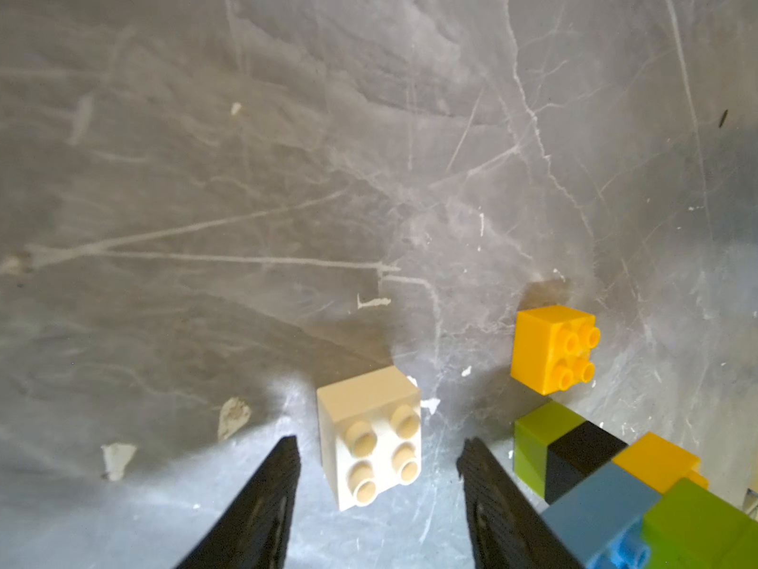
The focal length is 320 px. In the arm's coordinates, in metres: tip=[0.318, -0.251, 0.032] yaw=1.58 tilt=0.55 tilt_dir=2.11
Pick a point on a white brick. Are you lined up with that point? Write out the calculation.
White brick: at (371, 437)
Where the gripper would land: (368, 447)
Error right in the image ≈ 0.002 m
Error up in the image ≈ 0.002 m
Image right, in the arm's axes = (cos(yaw), sin(yaw)) = (cos(1.58), sin(1.58)) = (-0.009, 1.000)
Image up, in the arm's axes = (-sin(yaw), cos(yaw)) = (-1.000, -0.009)
Move = error right × image right + error up × image up = 0.002 × (-0.009, 1.000) + 0.002 × (-1.000, -0.009) = (-0.002, 0.002) m
Target = tip + move = (0.318, -0.251) + (-0.002, 0.002) = (0.316, -0.249) m
Distance to move = √((-0.002)² + 0.002²) = 0.003 m
Lined up (within 0.02 m)? 0.003 < 0.02, so yes
